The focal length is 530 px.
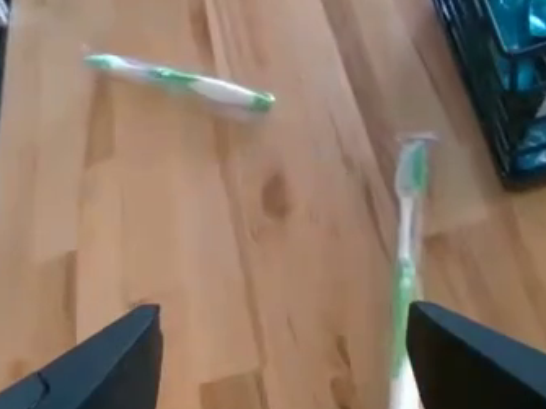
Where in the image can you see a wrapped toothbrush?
(405,329)

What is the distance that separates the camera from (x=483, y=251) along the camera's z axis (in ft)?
0.87

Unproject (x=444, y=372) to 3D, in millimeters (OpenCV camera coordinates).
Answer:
(29, 29, 91)

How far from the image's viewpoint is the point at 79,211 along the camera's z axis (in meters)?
0.39

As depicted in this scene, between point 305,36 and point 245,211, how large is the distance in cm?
13.5

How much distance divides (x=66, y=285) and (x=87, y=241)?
0.113ft

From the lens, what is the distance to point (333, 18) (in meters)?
0.37

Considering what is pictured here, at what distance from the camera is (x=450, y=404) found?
89 millimetres

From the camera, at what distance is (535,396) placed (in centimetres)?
6.9

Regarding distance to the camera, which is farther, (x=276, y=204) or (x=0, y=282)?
(x=0, y=282)

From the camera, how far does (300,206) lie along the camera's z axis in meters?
0.32

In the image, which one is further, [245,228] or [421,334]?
[245,228]

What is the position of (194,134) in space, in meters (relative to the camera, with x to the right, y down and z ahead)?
(-0.056, -0.050, 0.377)

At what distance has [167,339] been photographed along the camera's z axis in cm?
31.3

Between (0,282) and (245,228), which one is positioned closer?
(245,228)

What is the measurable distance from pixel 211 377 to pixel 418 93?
0.667 ft

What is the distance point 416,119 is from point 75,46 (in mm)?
334

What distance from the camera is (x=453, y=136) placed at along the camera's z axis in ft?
0.98
